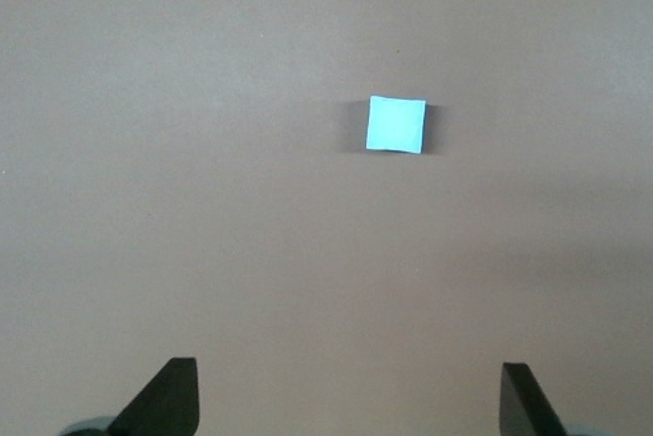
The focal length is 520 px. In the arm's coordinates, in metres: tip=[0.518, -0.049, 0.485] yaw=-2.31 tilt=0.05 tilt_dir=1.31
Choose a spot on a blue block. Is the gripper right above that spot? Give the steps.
Blue block: at (397, 118)
Spot straight below the gripper: (392, 204)
Offset right in the image ≈ 0.009 m
Offset up in the image ≈ 0.102 m
Image right, in the arm's axes = (cos(yaw), sin(yaw)) = (cos(-2.31), sin(-2.31)) = (-0.674, -0.739)
Image up, in the arm's axes = (-sin(yaw), cos(yaw)) = (0.739, -0.674)
Move = offset right * image right + offset up * image up = 0.009 * (-0.674, -0.739) + 0.102 * (0.739, -0.674) = (0.069, -0.075) m
New position = tip + move = (0.518, -0.049) + (0.069, -0.075) = (0.587, -0.124) m
Distance to move = sqrt(0.069^2 + (-0.075)^2) = 0.102 m
Lined up (within 0.02 m)? 0.102 >= 0.02, so no
